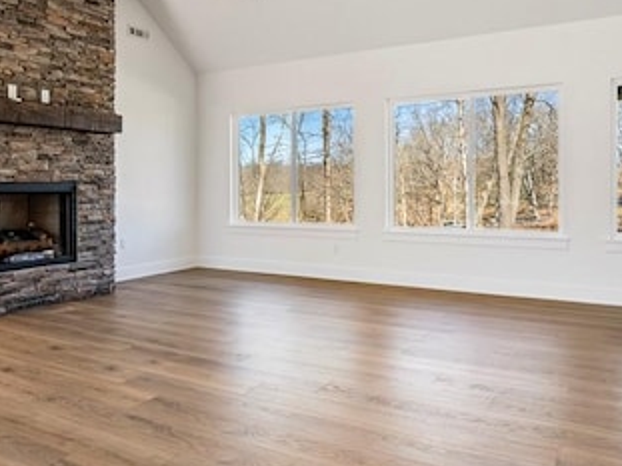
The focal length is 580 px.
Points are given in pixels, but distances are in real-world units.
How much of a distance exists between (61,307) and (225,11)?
388 cm

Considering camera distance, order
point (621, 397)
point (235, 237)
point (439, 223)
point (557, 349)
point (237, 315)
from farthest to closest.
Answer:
point (235, 237) → point (439, 223) → point (237, 315) → point (557, 349) → point (621, 397)

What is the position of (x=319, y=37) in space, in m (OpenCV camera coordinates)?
(0.09, -2.36, 6.85)

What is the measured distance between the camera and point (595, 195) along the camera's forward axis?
576 centimetres

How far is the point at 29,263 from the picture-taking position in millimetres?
5321

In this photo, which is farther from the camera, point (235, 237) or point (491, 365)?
point (235, 237)

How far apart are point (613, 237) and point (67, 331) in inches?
196

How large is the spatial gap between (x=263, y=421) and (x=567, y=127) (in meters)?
4.48

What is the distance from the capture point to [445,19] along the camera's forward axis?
611cm

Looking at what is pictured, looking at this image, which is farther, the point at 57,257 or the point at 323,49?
the point at 323,49

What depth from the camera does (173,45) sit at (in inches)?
298

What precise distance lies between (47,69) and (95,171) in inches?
44.1

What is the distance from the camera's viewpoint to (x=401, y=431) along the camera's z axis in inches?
111

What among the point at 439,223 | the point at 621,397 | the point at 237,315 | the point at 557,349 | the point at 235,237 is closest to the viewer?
the point at 621,397

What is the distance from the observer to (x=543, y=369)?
3.74 m

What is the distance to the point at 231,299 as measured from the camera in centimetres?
587

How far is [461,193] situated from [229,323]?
123 inches

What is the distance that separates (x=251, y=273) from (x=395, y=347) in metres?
3.73

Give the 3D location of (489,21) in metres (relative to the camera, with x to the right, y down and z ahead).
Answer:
(1.83, -2.21, 5.97)

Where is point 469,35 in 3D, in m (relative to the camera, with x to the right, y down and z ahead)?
(1.69, -2.14, 6.21)

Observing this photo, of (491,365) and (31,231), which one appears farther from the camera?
(31,231)

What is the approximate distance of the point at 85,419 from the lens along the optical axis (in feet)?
9.49

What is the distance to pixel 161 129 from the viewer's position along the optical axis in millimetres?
7461
